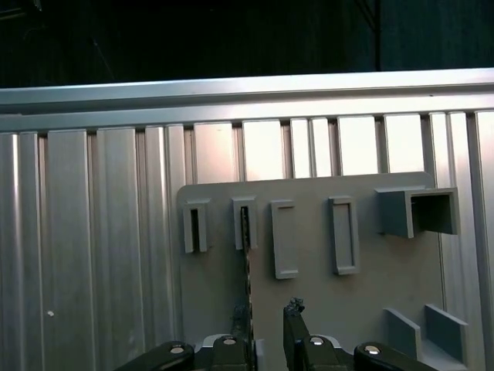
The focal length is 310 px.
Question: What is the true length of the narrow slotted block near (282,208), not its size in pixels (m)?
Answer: Approximately 0.059 metres.

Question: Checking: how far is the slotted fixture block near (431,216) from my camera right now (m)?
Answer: Approximately 0.232 metres.

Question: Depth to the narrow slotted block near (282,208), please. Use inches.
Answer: Approximately 9.3 inches.

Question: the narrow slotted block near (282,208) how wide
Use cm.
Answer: Approximately 1.7 centimetres.

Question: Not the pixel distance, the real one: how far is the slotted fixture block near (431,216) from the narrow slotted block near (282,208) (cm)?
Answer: Approximately 11.4 centimetres.

